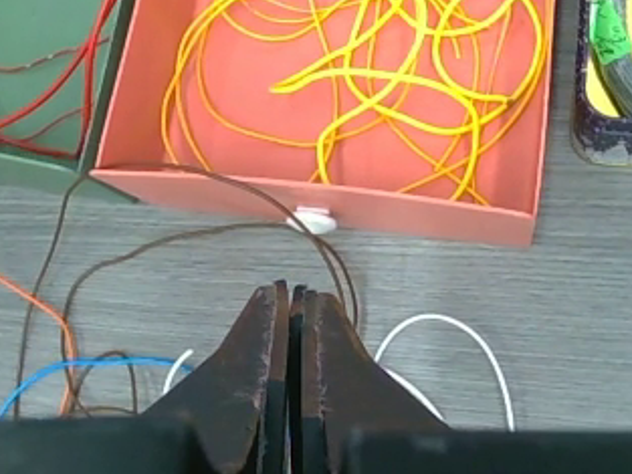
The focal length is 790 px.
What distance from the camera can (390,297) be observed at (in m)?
0.357

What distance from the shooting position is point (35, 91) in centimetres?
42.5

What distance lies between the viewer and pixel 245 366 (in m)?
0.105

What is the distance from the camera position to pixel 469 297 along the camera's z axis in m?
0.348

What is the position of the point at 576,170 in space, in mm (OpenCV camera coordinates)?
(115, -29, 348)

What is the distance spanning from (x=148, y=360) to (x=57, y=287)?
0.066m

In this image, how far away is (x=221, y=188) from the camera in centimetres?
33.0

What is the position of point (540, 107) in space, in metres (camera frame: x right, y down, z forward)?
(0.099, -0.057, 0.350)

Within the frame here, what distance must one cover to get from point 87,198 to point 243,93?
9.7 centimetres

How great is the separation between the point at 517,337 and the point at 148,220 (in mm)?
186

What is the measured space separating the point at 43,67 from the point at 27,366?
160 mm

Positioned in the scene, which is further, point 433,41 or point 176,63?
point 176,63

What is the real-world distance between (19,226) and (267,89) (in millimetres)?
149

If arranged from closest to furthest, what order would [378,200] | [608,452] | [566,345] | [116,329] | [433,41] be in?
1. [608,452]
2. [378,200]
3. [566,345]
4. [433,41]
5. [116,329]

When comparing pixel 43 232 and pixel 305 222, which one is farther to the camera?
pixel 43 232

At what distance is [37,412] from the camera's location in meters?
0.387

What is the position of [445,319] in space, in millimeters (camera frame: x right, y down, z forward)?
(57, 36, 349)

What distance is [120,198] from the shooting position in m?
0.385

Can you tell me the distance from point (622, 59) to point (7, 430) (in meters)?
0.343

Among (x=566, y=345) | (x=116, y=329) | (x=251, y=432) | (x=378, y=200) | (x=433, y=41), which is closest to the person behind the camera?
(x=251, y=432)

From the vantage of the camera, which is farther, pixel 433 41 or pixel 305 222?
pixel 433 41

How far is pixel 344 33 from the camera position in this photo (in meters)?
0.386

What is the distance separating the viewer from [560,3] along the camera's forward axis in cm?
36.3
